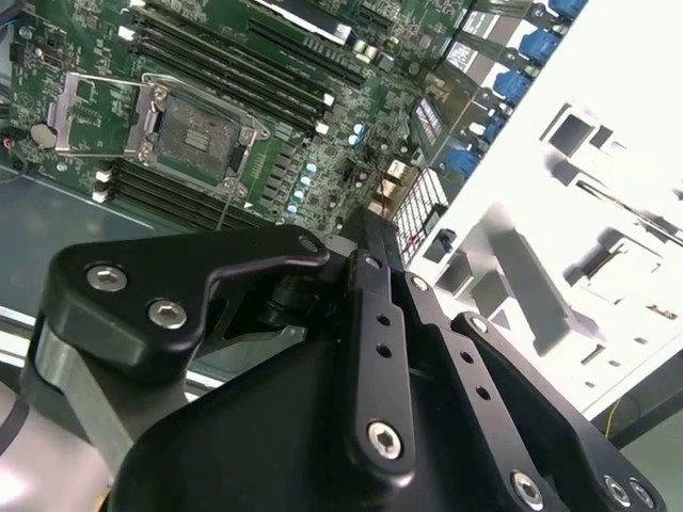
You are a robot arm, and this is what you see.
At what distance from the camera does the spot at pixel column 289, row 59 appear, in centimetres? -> roughly 30.5 cm
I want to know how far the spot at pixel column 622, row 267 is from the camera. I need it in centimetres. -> roughly 38.7 cm
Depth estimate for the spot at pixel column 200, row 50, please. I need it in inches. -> roughly 11.9 in
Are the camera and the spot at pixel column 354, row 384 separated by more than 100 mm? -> no
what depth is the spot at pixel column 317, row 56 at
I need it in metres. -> roughly 0.302 m
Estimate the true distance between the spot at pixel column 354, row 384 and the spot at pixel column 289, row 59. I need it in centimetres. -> roughly 28.6 cm
